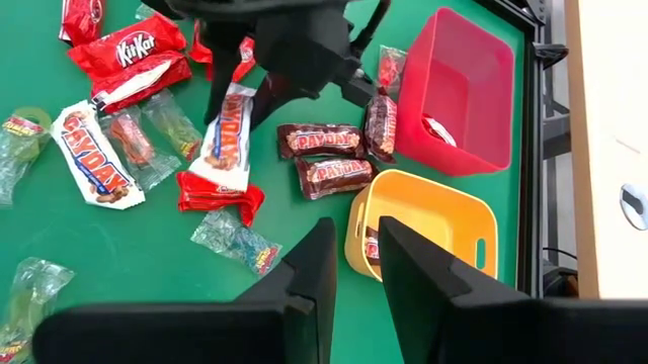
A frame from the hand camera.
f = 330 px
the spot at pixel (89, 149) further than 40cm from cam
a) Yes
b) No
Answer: b
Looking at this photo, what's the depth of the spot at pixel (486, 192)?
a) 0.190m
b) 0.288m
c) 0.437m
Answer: c
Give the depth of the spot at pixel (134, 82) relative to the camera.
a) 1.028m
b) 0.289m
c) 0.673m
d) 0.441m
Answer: b
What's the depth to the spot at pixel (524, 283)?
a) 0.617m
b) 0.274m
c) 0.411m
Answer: c
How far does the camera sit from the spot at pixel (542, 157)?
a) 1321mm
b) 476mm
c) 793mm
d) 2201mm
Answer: b
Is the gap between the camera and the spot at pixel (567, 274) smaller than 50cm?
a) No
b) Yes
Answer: a
